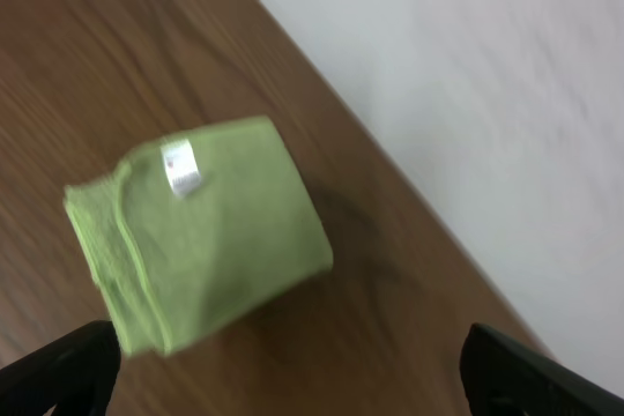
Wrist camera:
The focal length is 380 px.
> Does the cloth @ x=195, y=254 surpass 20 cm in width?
nope
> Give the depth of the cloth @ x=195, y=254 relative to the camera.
9.1 in
